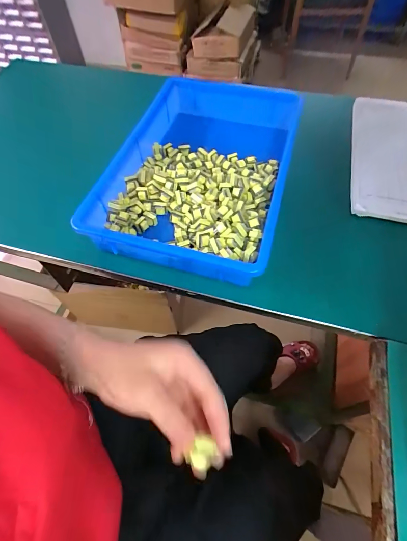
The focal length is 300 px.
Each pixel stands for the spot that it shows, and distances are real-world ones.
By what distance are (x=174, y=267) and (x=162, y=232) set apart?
0.219 ft

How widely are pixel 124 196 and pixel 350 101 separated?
470mm

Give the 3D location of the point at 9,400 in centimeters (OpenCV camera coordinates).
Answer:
(-13.0, 8.7, 20.0)

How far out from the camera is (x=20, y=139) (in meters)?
1.163

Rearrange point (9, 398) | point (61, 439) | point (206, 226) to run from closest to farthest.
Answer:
point (9, 398) < point (61, 439) < point (206, 226)

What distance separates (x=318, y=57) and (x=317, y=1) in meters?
0.419

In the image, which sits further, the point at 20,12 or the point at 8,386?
the point at 20,12

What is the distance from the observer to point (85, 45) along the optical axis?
1.858 metres

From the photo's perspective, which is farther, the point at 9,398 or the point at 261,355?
the point at 261,355

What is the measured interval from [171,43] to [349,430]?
1.897 meters

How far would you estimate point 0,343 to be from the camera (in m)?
0.224

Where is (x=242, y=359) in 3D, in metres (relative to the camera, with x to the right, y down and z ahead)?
(0.102, 0.235, 0.799)

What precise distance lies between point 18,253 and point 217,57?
160.9 cm

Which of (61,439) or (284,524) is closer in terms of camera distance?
(61,439)

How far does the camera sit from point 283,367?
3.007ft

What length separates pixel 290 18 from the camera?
1.824m

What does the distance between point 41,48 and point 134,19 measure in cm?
52.8

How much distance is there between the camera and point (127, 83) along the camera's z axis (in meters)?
0.727

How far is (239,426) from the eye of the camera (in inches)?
35.91

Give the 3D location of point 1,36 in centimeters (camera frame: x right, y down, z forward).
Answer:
(-109.7, -127.3, 158.8)

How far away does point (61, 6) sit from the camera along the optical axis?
1.626 metres

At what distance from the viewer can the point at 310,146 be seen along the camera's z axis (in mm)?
456

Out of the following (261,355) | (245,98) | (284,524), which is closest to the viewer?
(284,524)
